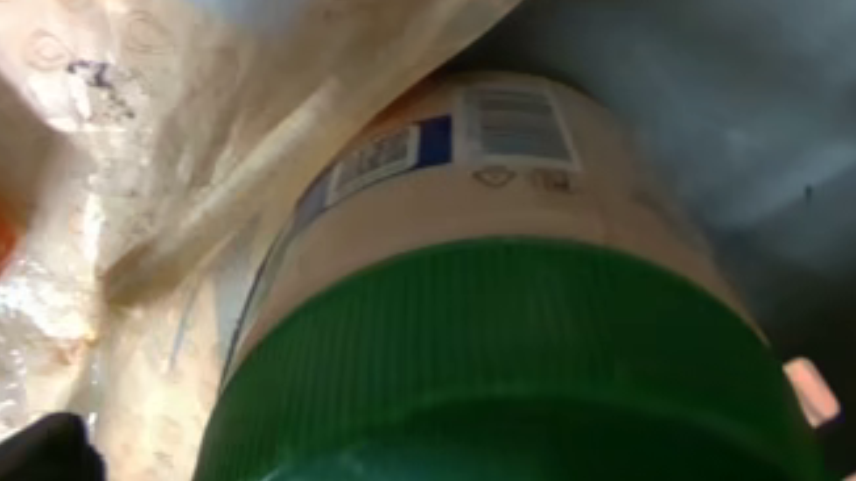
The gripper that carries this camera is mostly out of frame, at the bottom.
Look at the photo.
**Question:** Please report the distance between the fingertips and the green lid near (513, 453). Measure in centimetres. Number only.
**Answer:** 3.5

